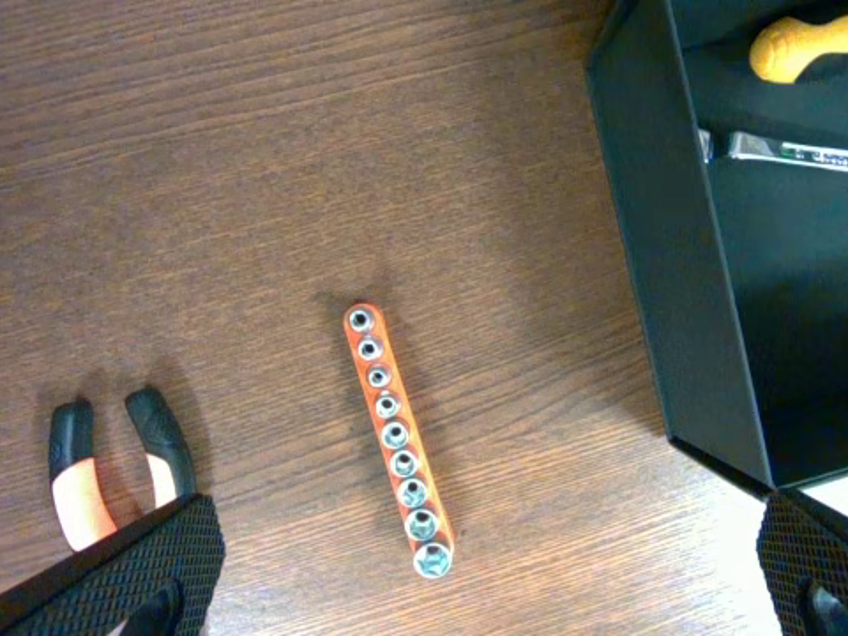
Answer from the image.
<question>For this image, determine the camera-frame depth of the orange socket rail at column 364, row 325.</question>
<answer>242 mm</answer>
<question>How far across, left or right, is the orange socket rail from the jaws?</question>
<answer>54 mm left</answer>
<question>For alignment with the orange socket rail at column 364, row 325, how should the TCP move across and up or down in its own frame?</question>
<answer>54 mm left / 37 mm down</answer>
